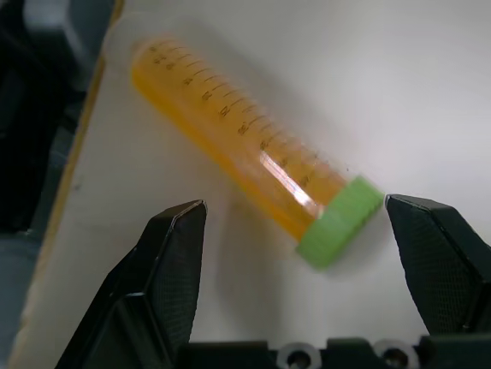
the cap physical width: 0.012 meters
the cap z distance from camera: 0.103 meters
longest extent of the cap: 0.031 meters
